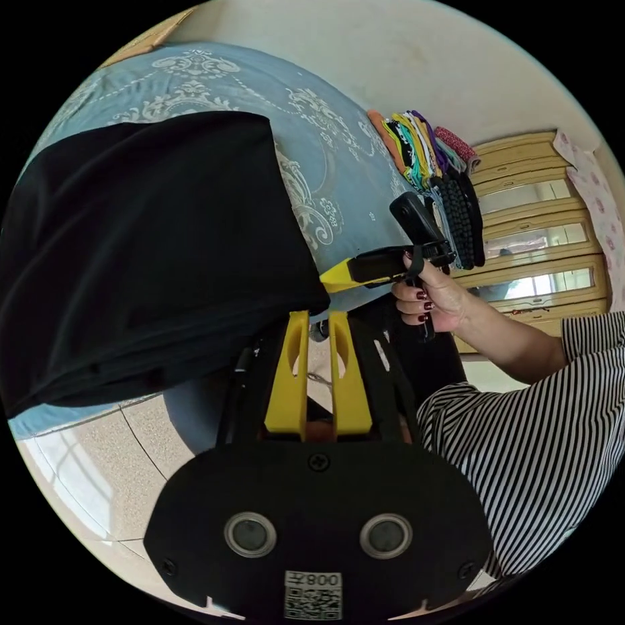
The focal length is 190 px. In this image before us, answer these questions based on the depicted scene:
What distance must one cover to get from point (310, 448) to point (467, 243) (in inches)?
45.11

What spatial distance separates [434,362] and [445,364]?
40mm

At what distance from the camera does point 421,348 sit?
1.707ft

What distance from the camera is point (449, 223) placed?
0.77 meters

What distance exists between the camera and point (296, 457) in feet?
0.15

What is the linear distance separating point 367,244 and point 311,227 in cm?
16.1

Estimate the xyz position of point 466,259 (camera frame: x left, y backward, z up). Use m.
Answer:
(-0.820, -0.779, 0.294)

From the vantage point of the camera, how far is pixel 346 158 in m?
0.48

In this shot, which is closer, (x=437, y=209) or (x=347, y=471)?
(x=347, y=471)

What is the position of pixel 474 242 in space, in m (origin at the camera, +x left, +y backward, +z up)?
(-0.846, -0.728, 0.384)

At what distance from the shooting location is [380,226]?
0.47 meters

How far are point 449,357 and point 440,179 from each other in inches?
38.18

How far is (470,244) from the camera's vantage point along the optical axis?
73.9 centimetres

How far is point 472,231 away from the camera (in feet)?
2.35

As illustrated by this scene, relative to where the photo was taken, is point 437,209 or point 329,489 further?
point 437,209

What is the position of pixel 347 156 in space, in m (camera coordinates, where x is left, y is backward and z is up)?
(-0.108, -0.488, 0.510)

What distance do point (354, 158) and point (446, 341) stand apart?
0.69 meters

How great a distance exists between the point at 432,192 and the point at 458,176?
0.18 metres

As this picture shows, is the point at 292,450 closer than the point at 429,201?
Yes

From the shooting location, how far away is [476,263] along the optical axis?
2.501 ft

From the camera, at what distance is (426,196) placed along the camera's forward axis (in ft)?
2.71
